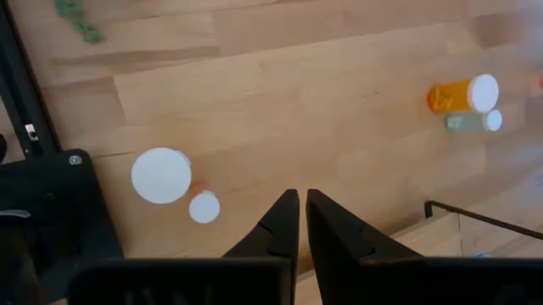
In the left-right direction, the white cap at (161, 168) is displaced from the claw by 10.0 cm left.
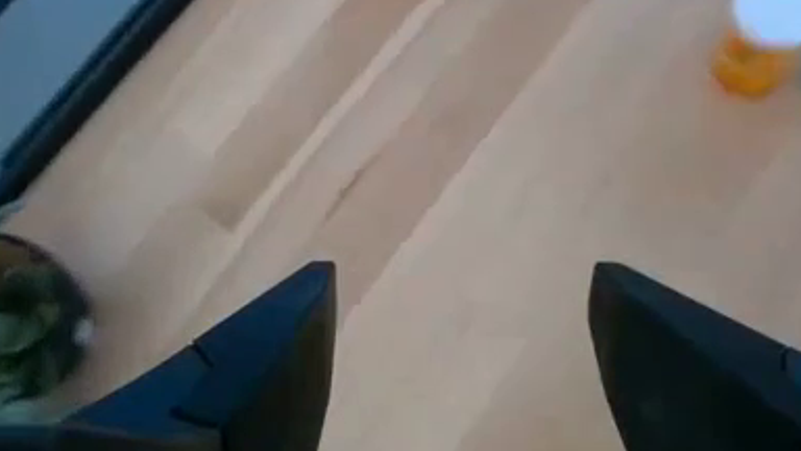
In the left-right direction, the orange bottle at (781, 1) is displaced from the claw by 18.1 cm right.
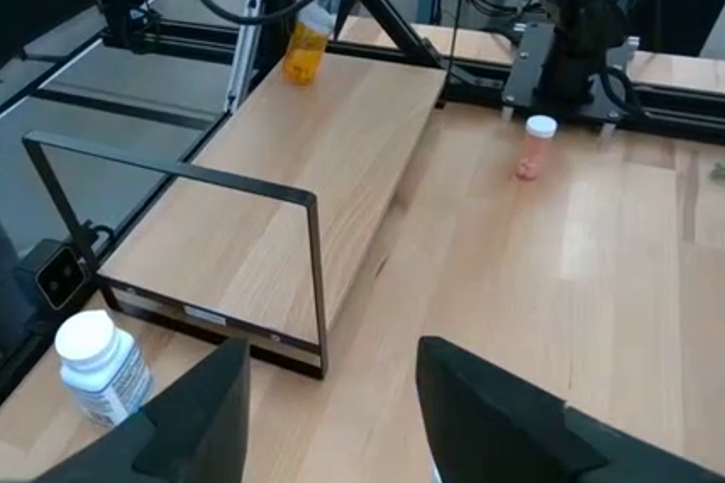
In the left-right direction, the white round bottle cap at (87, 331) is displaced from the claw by 14.7 cm left.
